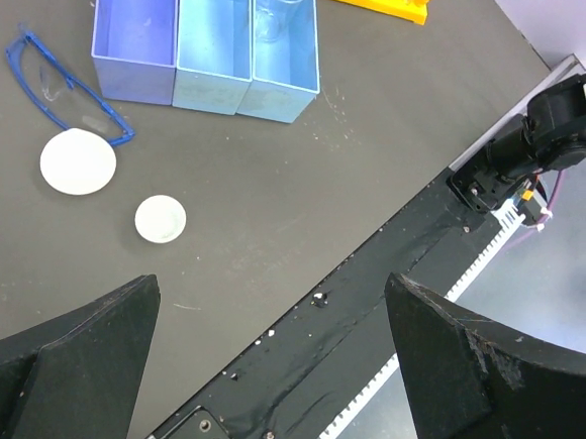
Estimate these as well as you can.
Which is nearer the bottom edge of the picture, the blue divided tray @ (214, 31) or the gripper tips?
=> The gripper tips are nearer the bottom of the picture than the blue divided tray @ (214, 31).
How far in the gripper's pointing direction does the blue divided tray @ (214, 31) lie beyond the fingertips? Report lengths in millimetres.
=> Moving straight along its axis, the tool tip reaches the level of the blue divided tray @ (214, 31) after 408 millimetres.
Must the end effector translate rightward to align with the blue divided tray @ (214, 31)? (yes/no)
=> No.
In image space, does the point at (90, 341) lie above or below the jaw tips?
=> The point at (90, 341) appears below the jaw tips in the shot.
